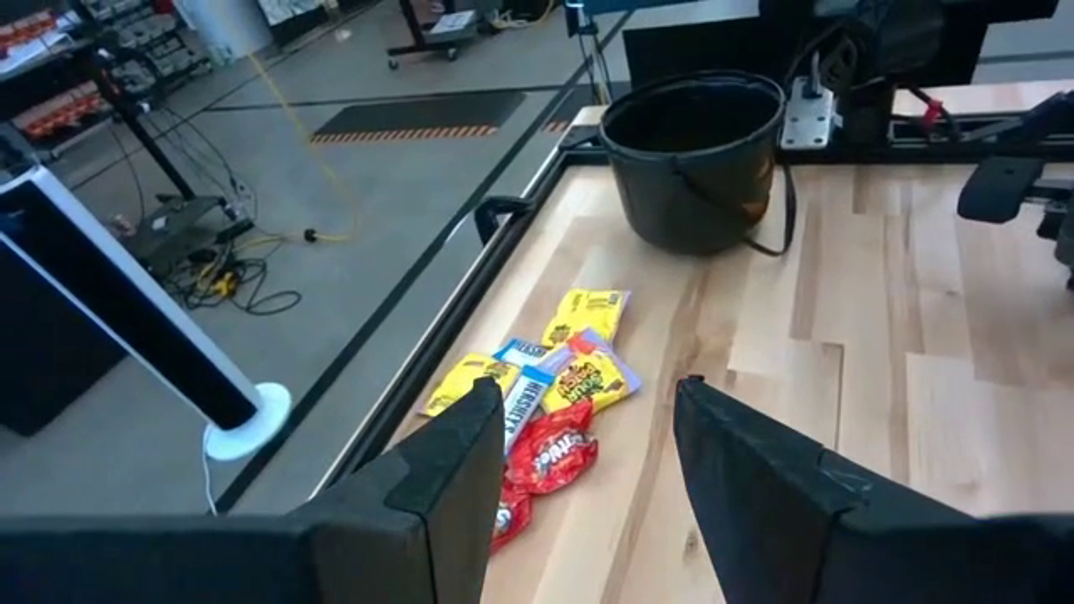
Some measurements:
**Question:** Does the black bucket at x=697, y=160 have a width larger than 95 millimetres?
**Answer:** Yes

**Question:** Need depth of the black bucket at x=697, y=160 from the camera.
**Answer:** I'd say 0.468 metres.

